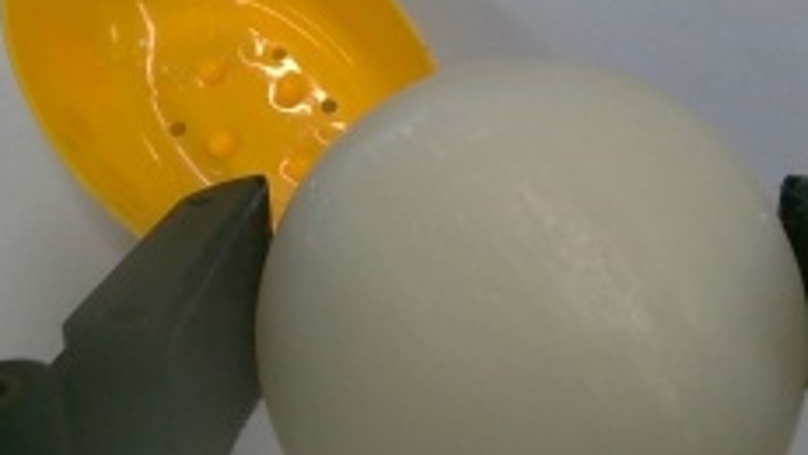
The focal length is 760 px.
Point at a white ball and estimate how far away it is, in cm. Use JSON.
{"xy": [533, 316], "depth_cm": 7.7}
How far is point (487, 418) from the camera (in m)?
0.077
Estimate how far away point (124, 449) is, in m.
0.067
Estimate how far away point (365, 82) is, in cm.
19.0
